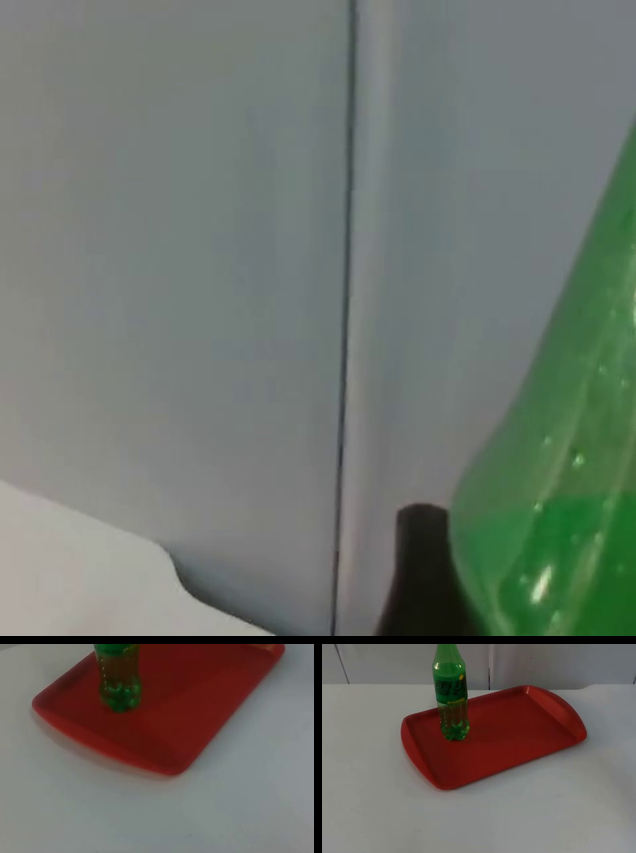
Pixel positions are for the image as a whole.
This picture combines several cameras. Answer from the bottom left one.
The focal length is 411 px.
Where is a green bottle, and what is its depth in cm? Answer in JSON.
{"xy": [117, 665], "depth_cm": 53.7}
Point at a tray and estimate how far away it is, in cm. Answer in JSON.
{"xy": [196, 705], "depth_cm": 60.1}
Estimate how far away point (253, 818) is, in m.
0.475
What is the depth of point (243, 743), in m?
0.554
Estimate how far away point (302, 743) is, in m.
0.550
